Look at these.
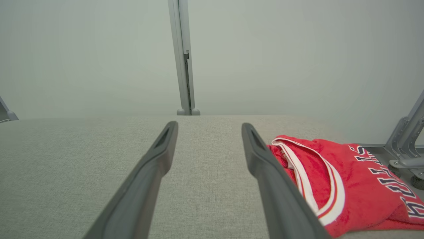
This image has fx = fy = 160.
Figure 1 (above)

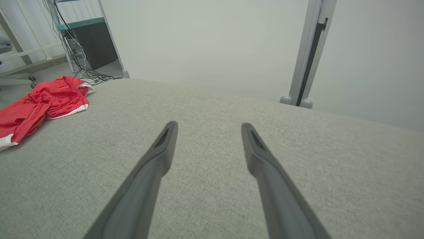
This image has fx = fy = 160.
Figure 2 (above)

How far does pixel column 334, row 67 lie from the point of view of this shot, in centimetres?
48.9 centimeters
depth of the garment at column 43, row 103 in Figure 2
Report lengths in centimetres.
35.5 centimeters
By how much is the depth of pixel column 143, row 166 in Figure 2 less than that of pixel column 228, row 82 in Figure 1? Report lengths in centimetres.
61.4 centimeters
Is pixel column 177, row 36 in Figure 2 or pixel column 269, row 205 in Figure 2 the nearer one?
pixel column 269, row 205 in Figure 2
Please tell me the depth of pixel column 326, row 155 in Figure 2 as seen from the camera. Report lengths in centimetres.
21.7 centimeters
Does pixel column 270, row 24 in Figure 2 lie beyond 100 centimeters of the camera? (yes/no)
no
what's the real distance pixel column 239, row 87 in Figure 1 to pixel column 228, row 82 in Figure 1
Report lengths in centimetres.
5.3 centimeters
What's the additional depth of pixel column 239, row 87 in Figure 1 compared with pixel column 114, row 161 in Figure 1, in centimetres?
39.5 centimeters
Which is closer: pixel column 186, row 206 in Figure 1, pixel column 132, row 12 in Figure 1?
pixel column 186, row 206 in Figure 1
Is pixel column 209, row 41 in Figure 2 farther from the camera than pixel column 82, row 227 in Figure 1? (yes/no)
yes
